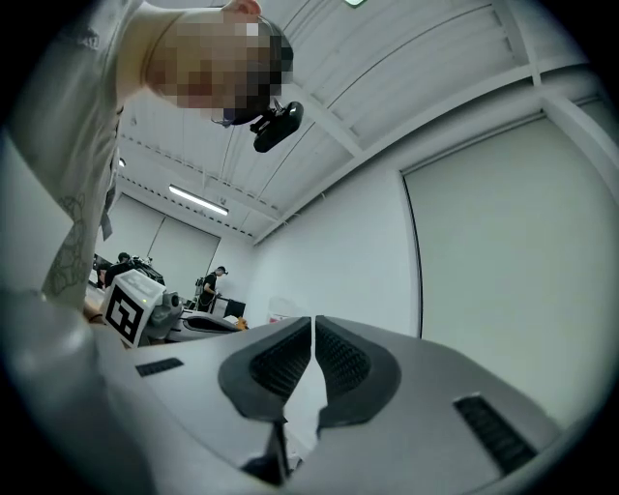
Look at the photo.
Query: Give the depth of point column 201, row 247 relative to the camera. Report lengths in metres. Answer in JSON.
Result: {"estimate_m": 3.732}
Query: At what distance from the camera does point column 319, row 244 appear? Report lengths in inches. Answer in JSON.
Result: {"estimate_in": 66.3}
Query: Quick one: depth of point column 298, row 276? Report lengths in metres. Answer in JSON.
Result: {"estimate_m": 1.784}
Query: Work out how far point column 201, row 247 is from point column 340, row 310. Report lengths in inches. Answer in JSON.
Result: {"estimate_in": 172.2}
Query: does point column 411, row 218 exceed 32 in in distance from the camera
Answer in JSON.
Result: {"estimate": true}
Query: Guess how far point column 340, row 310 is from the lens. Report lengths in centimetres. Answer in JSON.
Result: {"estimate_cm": 107.0}
